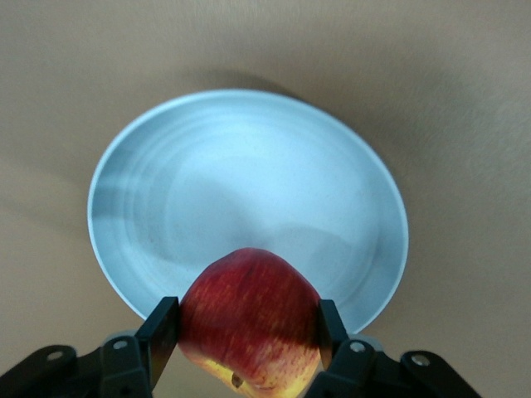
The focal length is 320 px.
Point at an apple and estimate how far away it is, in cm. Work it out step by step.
Position in the image: (250, 307)
Endpoints: (195, 281), (317, 365)
Size in the image = sqrt((317 - 195)^2 + (365 - 281)^2) = 148 px
Real size ≈ 6.5 cm
Depth = focal length * real size / size in the image = 320 * 6.5 / 148 = 14.1 cm
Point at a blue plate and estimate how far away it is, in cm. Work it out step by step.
Position in the image: (218, 172)
Endpoints: (89, 196), (406, 218)
Size in the image = sqrt((406 - 89)^2 + (218 - 196)^2) = 318 px
Real size ≈ 18.4 cm
Depth = focal length * real size / size in the image = 320 * 18.4 / 318 = 18.5 cm
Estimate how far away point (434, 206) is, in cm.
20.4
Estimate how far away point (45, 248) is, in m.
0.251
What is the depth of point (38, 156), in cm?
21.5
